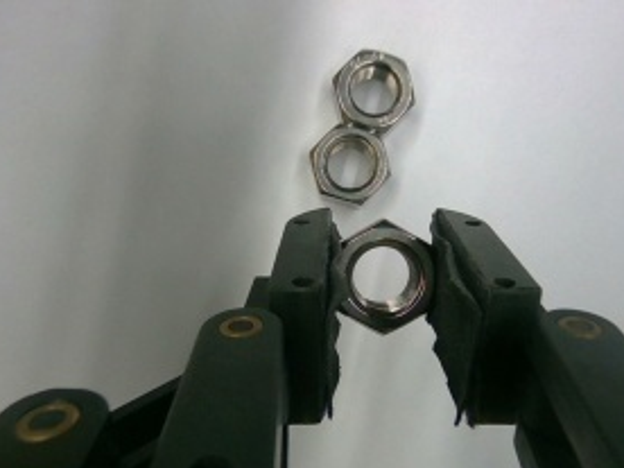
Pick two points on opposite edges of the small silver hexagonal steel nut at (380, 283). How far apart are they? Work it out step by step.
True size ≈ 2.1 cm
Edges: (362, 321), (406, 232)
Size in the image = √((406 − 362)² + (321 − 232)²) = 99 px
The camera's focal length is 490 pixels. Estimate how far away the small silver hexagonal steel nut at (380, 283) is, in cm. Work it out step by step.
Depth = focal length × true size ÷ size in the image = 490 × 2.1 ÷ 99 = 10.4 cm
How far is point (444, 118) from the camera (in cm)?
14.6
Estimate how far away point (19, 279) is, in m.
0.141
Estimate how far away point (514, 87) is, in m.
0.147
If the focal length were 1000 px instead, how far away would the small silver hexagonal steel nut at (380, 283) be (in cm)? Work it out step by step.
Depth = focal length × true size ÷ size in the image = 1000 × 2.1 ÷ 99 = 21.2 cm
